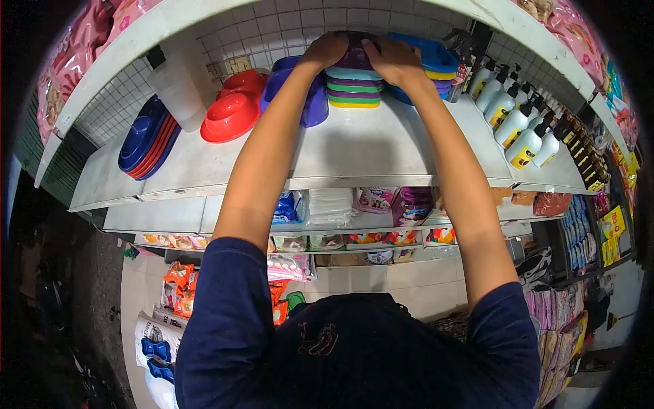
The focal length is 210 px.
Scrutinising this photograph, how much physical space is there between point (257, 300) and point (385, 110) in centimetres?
42.2

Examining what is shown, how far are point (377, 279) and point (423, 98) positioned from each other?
1332 millimetres

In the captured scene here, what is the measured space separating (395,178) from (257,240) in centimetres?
23.2

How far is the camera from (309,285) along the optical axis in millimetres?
1414

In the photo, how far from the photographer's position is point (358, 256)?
4.561 feet

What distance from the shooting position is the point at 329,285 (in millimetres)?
1411

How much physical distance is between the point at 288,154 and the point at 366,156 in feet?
0.491

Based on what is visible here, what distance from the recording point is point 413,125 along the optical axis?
0.382 meters

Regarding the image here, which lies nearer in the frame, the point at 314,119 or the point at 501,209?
the point at 314,119

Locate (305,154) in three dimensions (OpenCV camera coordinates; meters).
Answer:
(-0.044, -0.108, 0.359)

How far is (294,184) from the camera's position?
34.3 centimetres

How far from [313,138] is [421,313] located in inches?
60.88

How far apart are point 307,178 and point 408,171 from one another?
0.559ft

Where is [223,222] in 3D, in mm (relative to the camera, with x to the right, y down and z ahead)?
(-125, 8, 225)

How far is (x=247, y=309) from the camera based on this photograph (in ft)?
0.573

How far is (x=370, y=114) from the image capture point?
396mm

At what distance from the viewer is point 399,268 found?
1.380m

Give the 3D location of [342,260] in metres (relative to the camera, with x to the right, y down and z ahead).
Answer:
(0.084, 0.305, 1.391)

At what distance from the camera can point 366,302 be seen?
1.707 ft
